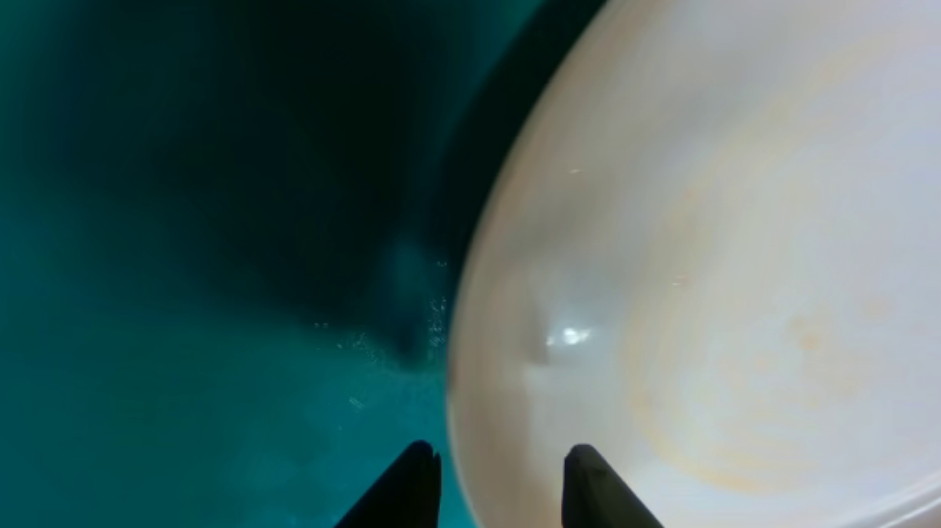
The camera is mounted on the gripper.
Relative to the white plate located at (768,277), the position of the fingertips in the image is lower.
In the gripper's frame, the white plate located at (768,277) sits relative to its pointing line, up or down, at 23 mm up.
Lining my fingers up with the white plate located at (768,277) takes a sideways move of 57 mm to the right.
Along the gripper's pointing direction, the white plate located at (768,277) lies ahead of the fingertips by 31 mm.
